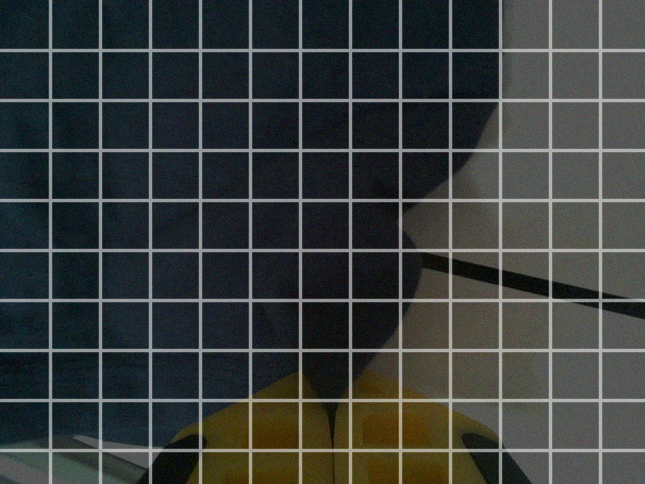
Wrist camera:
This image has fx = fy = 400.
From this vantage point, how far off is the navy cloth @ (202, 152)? 0.102m.
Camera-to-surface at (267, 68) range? 0.093m.
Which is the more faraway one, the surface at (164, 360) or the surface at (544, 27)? The surface at (164, 360).
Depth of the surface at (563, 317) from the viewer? 0.093m.
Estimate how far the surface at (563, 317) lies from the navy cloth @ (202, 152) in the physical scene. 0.097m.
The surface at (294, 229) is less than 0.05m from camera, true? No.
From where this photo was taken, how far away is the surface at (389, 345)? 0.106m.
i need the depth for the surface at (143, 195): 0.110m.
